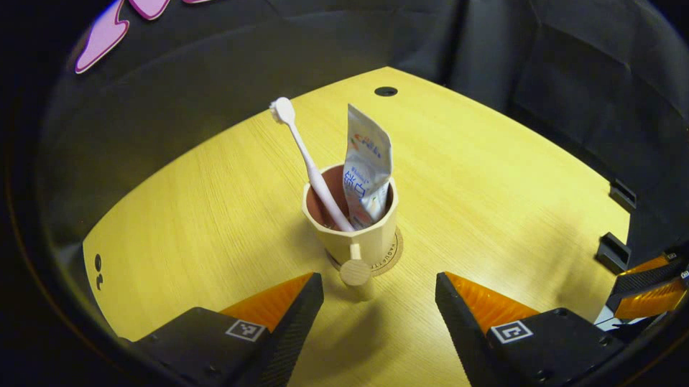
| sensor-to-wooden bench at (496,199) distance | 26.1 cm. |
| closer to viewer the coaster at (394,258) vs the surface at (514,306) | The surface at (514,306). |
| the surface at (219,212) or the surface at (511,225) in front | The surface at (511,225). |
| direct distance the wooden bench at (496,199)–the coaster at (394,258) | 16.7 cm. |
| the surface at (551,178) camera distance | 26.3 cm. |
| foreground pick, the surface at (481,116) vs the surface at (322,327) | The surface at (322,327). |
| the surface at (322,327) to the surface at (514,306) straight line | 18.6 cm. |
